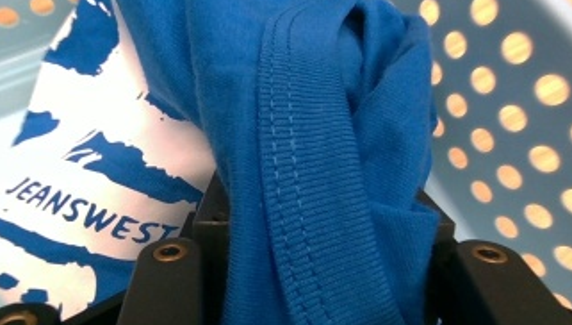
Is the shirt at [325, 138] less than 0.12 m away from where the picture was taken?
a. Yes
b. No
a
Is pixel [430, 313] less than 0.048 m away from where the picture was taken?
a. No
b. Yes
a
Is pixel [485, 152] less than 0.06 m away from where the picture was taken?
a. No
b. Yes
a
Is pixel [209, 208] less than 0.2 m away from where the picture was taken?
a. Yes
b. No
a
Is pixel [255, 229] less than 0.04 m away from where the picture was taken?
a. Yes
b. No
b
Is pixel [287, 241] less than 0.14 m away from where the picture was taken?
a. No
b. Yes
b
